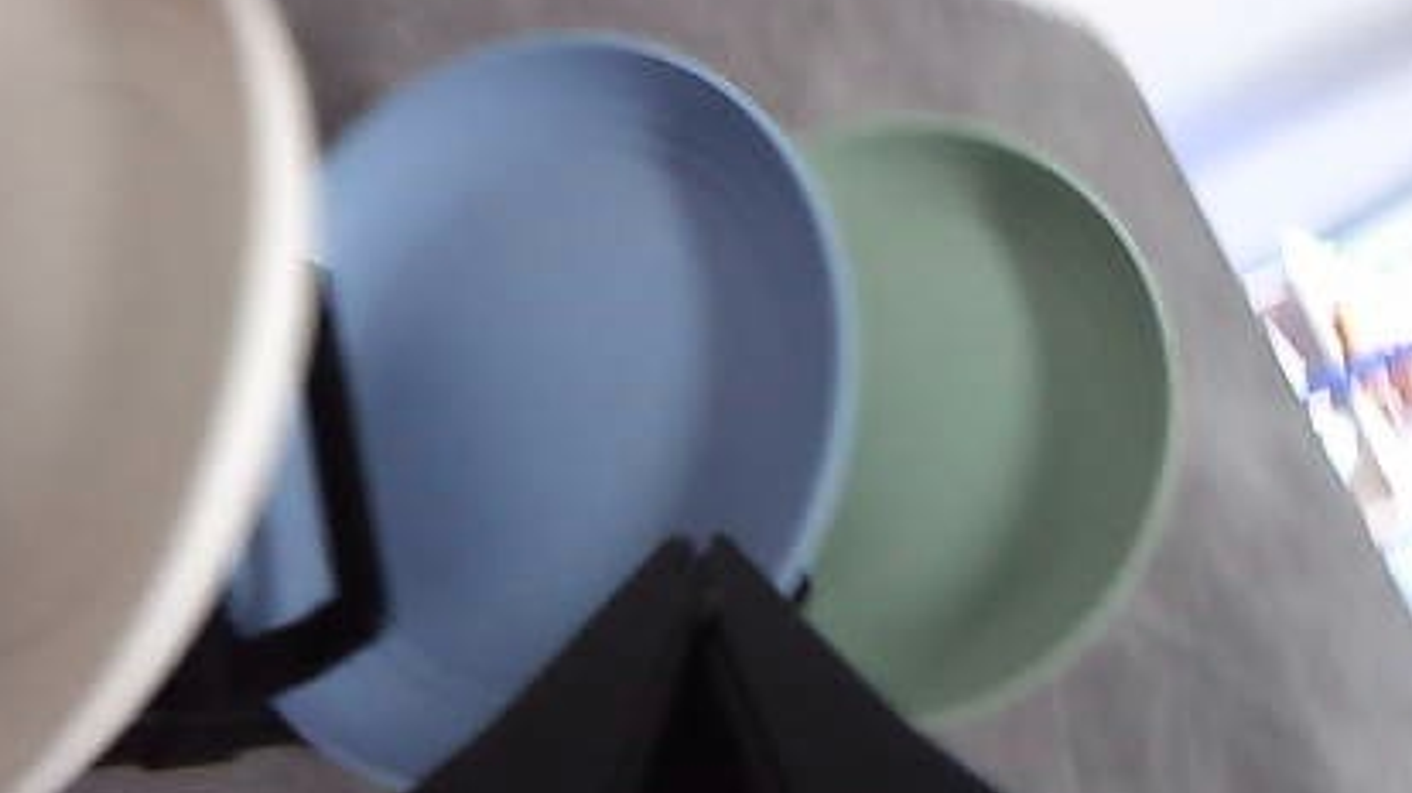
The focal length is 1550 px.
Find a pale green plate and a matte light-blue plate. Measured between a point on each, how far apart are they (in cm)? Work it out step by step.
Pale green plate: at (1013, 394), depth ≈ 49.4 cm
Matte light-blue plate: at (572, 381), depth ≈ 42.3 cm
Difference in the image plane ≈ 13.5 cm
Depth difference = 49.4 - 42.3 = 7.1 cm
Distance = √(difference in the image plane² + depth difference²) = √(13.5² + 7.1²) = 15.3 cm
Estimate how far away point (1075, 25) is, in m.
1.08
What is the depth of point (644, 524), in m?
0.40
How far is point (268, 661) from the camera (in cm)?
39.0
